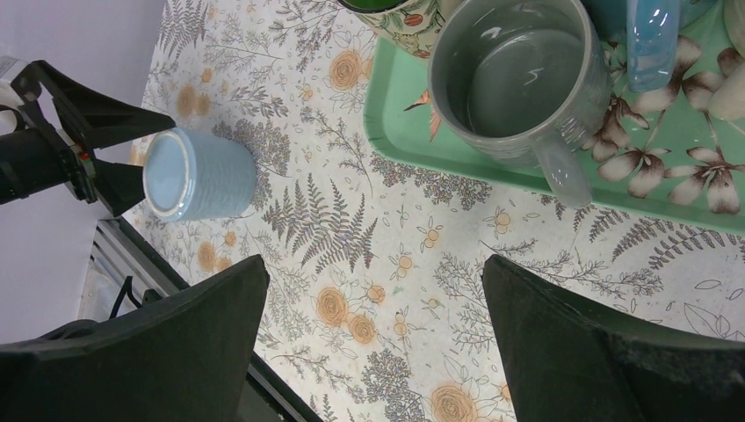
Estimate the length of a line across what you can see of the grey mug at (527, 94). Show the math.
True size ≈ 11.2 cm
Edge pixels: (429, 76), (606, 109)
Apparent size = √((606 − 429)² + (109 − 76)²) = 180 px
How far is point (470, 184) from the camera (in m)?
0.310
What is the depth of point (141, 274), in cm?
58.9
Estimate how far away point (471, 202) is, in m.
0.310
